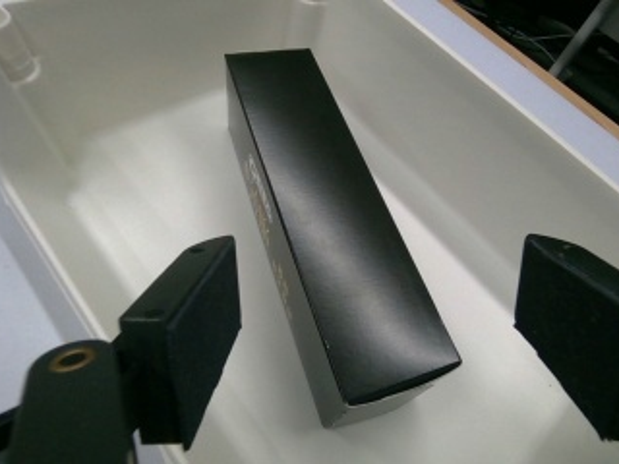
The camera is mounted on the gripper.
**Depth reading at the black box near 335,227? Report lengths in meters.**
Approximately 0.177 meters

**Checking: how far is the black box near 335,227 from the tray near 49,182? Report lengths in meters.**
Approximately 0.146 meters

**How far off is the tray near 49,182 from whoever took this picture? Report lengths in meters.**
Approximately 0.216 meters

